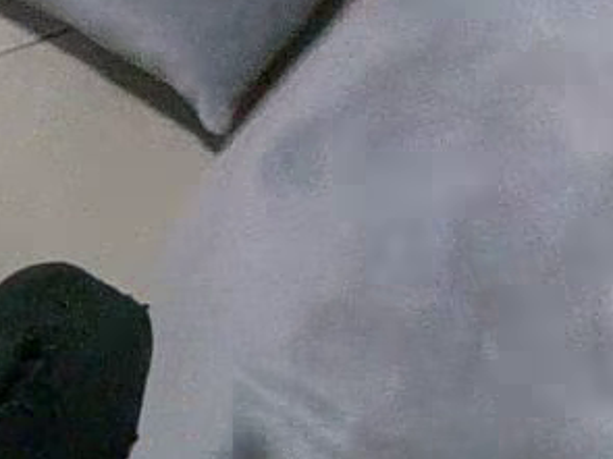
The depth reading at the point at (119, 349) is nine centimetres.
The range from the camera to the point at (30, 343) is eight centimetres.
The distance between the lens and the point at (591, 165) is seventeen centimetres.
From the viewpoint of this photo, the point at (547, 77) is eighteen centimetres away.
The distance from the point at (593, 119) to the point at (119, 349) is twelve centimetres.
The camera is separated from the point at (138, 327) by ten centimetres.
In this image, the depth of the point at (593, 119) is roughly eighteen centimetres.
